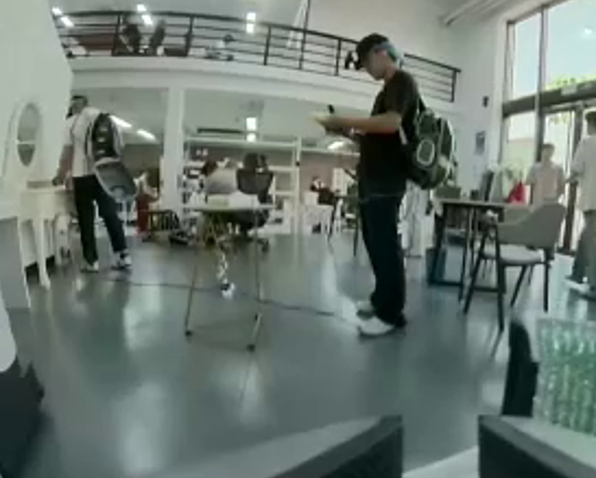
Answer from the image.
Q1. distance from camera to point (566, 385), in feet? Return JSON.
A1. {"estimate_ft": 0.3}

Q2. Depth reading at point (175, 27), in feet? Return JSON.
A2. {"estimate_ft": 18.0}

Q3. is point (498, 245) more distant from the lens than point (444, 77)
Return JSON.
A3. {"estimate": false}

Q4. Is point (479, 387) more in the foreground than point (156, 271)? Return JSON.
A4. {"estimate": true}

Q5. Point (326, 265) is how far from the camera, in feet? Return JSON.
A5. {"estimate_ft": 11.2}

